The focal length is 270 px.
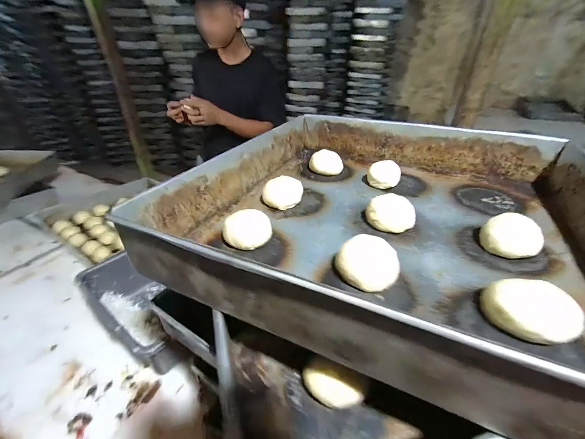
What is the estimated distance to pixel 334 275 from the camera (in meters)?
0.265

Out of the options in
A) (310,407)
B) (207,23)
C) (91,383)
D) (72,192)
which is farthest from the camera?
(72,192)

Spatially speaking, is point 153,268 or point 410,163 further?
point 410,163

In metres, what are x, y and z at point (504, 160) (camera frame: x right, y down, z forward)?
(0.327, -0.091, 0.424)

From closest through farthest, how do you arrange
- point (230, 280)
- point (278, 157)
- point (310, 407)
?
point (230, 280) → point (310, 407) → point (278, 157)

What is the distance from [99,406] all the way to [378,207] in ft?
2.005

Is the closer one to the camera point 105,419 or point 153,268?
point 153,268

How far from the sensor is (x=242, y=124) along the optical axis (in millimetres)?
1217

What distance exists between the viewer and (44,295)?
721 mm

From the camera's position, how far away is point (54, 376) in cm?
54.2

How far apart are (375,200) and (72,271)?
0.912 metres

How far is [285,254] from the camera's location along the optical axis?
28.9 cm

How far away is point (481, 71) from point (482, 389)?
4.249 ft

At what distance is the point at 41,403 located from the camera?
1.655 ft

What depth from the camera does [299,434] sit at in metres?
0.212

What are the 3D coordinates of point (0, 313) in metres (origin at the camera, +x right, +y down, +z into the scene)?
(-0.703, 0.226, 0.660)

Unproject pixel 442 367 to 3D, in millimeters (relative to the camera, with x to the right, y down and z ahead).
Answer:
(81, 80, 148)

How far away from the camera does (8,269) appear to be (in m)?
0.765

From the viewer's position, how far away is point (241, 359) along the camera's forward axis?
264mm

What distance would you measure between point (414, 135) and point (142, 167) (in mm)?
2511

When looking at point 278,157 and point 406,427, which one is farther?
point 278,157

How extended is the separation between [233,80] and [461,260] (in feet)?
4.058

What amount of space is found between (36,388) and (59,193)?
920mm
